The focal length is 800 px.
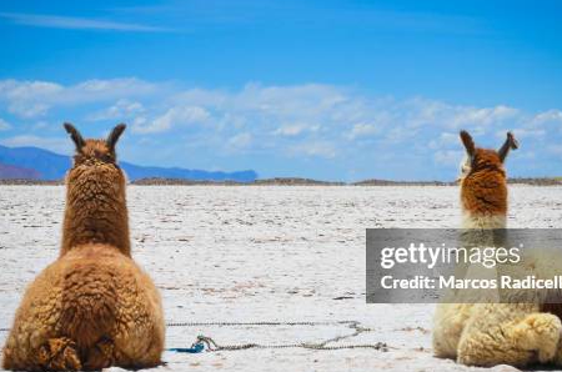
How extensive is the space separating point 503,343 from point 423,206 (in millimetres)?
23332

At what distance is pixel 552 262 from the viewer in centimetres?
637

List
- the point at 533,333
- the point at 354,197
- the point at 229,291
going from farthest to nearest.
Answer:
1. the point at 354,197
2. the point at 229,291
3. the point at 533,333

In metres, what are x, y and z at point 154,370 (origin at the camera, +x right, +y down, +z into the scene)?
(-1.04, 1.51, 6.60)

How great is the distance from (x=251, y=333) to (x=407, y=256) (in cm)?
807

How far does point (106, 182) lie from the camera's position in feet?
22.3

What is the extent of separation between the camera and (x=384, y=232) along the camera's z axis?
19.7 meters

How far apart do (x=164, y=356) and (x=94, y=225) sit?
1420 mm

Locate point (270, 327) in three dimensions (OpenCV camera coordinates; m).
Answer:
(-0.12, 1.60, 9.06)

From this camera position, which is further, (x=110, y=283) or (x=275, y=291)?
(x=275, y=291)

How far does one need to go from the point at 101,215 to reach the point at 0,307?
4223mm

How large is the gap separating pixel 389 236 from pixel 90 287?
44.5 feet

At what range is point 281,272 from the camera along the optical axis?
13.4 metres

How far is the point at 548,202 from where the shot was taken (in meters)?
31.8

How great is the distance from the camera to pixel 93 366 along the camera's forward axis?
632cm

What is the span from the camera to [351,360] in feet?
23.6

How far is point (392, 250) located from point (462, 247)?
9891mm

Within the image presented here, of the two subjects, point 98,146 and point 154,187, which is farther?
point 154,187

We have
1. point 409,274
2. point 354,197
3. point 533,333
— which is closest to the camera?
point 533,333

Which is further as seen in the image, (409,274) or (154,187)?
(154,187)

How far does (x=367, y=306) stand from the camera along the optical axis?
10.7 meters

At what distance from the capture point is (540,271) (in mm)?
6300

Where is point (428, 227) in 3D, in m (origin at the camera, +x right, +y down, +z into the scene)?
(3.83, 1.08, 20.70)
